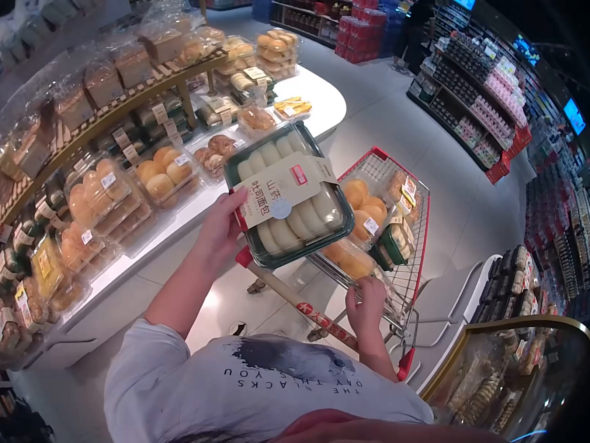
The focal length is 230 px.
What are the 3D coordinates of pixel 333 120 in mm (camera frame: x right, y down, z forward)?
(205, -511, 1066)

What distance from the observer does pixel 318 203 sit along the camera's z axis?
308mm

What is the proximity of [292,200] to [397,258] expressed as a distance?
629 millimetres

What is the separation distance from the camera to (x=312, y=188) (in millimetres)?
293

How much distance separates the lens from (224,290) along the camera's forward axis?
126.3 cm

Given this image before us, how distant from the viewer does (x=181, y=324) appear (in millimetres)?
307

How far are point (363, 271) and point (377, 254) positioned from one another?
27.0cm

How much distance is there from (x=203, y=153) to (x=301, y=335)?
1128 millimetres

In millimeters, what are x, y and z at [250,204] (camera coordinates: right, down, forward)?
(-62, -24, 313)

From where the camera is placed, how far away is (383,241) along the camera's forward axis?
778 mm

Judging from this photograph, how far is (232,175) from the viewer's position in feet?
1.24

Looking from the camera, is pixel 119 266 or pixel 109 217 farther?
pixel 119 266

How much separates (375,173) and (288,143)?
88.7cm

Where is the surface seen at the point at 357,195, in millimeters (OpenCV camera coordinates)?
(208, -84, 729)

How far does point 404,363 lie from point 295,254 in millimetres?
418

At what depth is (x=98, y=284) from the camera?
1.954 ft

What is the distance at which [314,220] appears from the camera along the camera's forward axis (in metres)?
0.31

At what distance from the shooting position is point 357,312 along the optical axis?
386 mm

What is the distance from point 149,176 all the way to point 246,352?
0.68m
